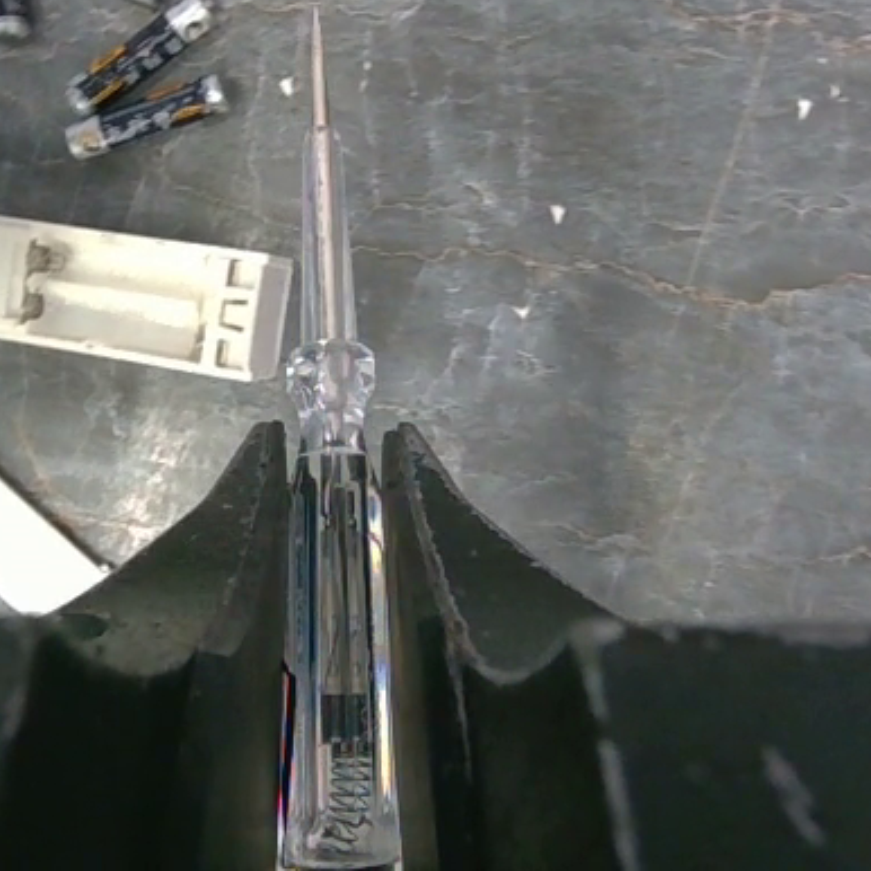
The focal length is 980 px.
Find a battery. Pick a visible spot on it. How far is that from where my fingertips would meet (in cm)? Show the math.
Where the fingertips would meet: pixel (339, 443), depth: about 15.0 cm
Battery: pixel (190, 102), depth: about 23.4 cm
Forward = object depth - fingertip depth = 23.4 - 15.0 = 8.4 cm
Right of the fingertips: about -3.6 cm
Down from the fingertips: about -7.2 cm
Straight-line distance = sqrt(forward^2 + right^2 + down^2) = sqrt(8.4^2 + (-3.6)^2 + (-7.2)^2) = 11.6 cm
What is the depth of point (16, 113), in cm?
25.4
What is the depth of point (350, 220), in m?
0.235
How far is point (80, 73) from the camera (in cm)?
25.0
